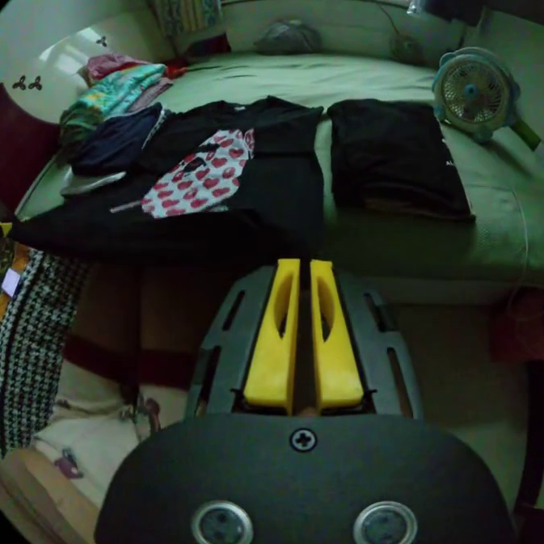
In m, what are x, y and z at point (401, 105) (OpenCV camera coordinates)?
(0.308, -0.426, 0.416)

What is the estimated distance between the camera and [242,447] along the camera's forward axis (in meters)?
0.04

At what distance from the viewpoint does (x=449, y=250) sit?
1.165ft

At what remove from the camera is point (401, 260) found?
15.24 inches

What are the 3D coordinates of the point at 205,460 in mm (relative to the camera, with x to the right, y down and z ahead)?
(-18, 45, 43)

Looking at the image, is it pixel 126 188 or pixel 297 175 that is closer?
pixel 297 175

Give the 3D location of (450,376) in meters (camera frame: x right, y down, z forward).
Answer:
(0.645, 0.397, 0.610)

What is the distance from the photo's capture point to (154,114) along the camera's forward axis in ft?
2.02

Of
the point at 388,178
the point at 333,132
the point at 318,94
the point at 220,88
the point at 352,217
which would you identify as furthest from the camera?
the point at 220,88

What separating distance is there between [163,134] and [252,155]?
351 mm

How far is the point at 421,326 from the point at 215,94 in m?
1.24

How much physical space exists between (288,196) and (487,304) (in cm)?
91.6

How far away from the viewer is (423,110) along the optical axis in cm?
39.0

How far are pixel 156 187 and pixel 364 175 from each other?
494 millimetres

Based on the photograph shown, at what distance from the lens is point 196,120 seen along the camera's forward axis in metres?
0.64

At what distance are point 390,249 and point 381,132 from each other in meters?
0.25

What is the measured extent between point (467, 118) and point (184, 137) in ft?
2.95

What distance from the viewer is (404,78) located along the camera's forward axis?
0.75m

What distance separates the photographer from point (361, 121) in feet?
1.33

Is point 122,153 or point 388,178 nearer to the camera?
point 388,178

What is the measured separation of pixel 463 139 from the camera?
46.2 cm

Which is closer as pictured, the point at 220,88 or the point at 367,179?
the point at 367,179

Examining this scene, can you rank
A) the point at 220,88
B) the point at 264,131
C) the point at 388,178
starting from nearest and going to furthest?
1. the point at 388,178
2. the point at 264,131
3. the point at 220,88
